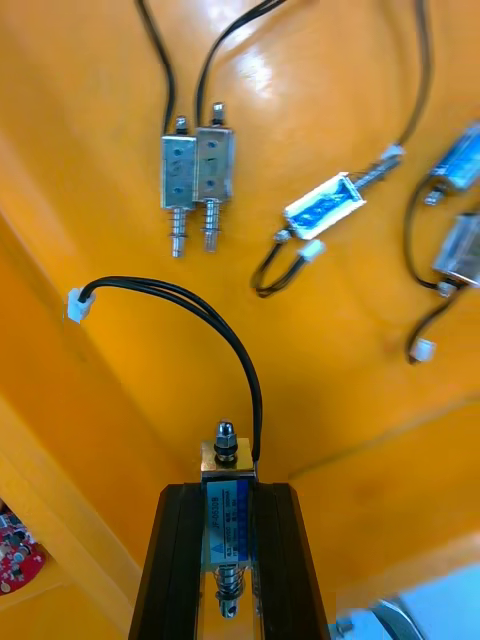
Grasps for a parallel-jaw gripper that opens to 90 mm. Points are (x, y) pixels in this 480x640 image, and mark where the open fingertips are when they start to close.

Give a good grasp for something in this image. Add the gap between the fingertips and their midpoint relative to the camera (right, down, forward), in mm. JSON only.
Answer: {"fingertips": [[295, 167], [346, 238]], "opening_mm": 39, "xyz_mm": [41, -48, 174]}

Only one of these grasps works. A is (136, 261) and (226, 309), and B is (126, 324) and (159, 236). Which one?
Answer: B

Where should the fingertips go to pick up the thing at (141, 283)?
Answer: [[172, 314], [185, 250]]

